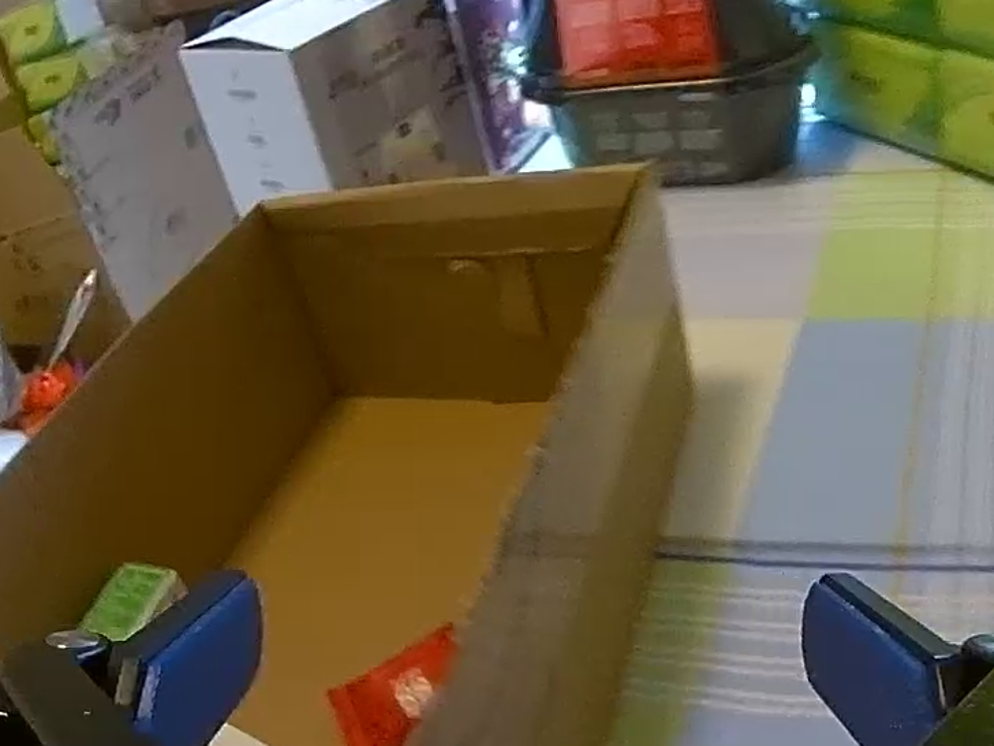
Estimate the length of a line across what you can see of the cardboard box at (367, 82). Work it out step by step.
Real span ≈ 17.8 cm
Endpoints: (206, 123), (459, 59)
Span in pixels = √((459 − 206)² + (123 − 59)²) = 261 px
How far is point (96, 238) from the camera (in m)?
1.184
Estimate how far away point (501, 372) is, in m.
0.528
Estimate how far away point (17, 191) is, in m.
1.152
